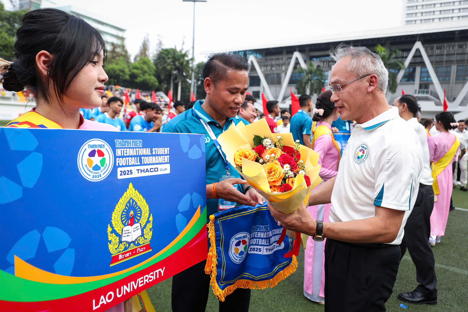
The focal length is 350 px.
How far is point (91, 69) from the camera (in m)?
1.042
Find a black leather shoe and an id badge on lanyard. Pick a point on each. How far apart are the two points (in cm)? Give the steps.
Black leather shoe: at (417, 298), depth ~ 231.3 cm
Id badge on lanyard: at (213, 138), depth ~ 154.9 cm
Difference across the image ~ 165.4 cm
Depth difference = 231.3 - 154.9 = 76.4 cm
Distance = sqrt(difference across the image**2 + depth difference**2) = sqrt(165.4**2 + 76.4**2) = 182.2 cm
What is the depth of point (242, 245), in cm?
138.9
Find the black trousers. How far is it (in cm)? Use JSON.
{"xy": [421, 241], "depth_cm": 234.2}
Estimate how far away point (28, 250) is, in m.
0.841
